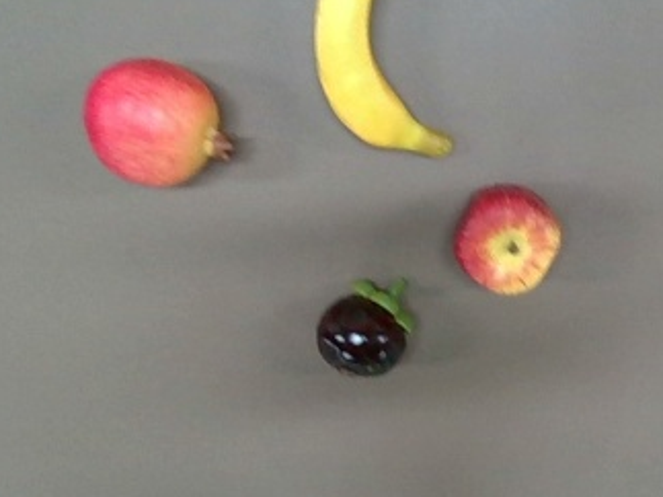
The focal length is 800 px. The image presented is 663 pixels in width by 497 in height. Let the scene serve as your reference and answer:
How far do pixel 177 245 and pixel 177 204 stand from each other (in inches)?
1.16

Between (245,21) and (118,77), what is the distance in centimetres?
9.0

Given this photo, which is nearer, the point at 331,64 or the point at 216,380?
the point at 331,64

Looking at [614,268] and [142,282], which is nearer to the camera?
[614,268]

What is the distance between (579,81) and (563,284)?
142mm

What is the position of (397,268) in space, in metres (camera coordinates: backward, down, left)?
(-0.566, 0.014, -0.047)

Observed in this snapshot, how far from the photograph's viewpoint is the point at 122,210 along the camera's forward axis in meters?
0.58

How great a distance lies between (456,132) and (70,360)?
0.33 m

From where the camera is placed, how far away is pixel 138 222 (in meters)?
0.58

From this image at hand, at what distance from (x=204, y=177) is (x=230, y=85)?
2.57 inches

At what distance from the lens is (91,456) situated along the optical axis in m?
0.64

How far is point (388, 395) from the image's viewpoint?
0.60m

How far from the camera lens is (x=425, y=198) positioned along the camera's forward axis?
0.55 meters

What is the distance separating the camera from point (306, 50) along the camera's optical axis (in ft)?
1.74

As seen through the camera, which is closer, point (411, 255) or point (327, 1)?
point (327, 1)

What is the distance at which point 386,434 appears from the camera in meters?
0.61

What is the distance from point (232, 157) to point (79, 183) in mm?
108

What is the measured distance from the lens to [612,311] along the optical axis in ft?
1.83

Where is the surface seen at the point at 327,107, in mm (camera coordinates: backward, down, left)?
(-540, -92, 1)

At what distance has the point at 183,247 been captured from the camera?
0.58m

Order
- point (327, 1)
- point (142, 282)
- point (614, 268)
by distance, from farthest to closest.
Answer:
point (142, 282) → point (614, 268) → point (327, 1)

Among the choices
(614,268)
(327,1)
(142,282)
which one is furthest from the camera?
(142,282)

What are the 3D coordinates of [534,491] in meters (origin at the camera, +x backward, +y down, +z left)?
(-0.608, 0.194, -0.162)
